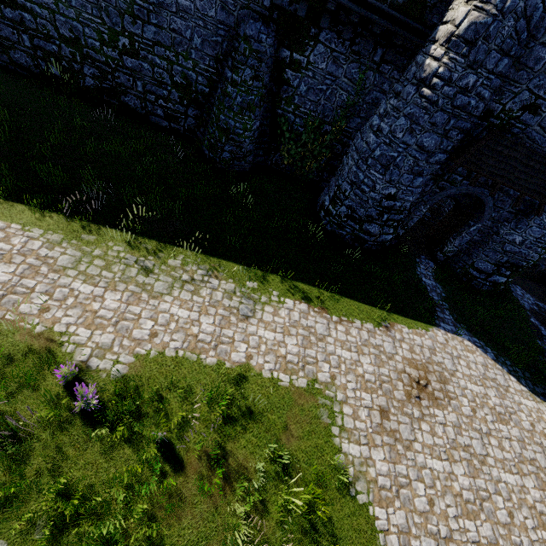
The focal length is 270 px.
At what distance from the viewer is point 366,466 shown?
7.34 metres

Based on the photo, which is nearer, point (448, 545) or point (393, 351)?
point (448, 545)

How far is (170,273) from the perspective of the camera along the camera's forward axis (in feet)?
29.7

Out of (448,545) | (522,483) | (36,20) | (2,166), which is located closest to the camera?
(448,545)

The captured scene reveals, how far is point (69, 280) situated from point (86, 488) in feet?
17.0

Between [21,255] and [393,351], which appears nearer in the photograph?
[21,255]

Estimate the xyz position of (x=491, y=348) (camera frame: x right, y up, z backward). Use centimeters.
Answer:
(1000, -345, -1248)

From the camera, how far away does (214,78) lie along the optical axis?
42.2ft

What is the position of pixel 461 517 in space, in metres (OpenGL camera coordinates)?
(5.07, -6.59, -7.36)

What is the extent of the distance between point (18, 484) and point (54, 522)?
0.97 m

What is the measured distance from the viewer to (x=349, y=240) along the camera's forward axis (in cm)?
1377

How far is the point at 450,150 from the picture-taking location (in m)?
11.1

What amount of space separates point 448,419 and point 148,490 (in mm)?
9104

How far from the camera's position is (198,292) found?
898 centimetres

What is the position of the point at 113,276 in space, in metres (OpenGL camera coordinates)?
(-4.84, -0.12, -8.30)

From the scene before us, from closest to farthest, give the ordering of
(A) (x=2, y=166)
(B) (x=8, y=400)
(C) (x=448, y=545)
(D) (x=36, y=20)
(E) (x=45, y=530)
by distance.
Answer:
(E) (x=45, y=530) < (B) (x=8, y=400) < (C) (x=448, y=545) < (A) (x=2, y=166) < (D) (x=36, y=20)

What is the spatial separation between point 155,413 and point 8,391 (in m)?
3.06

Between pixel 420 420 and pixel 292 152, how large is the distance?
44.0ft

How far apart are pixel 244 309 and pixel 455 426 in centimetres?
798

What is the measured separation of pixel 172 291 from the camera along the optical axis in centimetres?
870

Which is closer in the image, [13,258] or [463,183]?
[13,258]

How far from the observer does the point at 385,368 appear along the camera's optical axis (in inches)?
375

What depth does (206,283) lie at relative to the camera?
30.5 ft
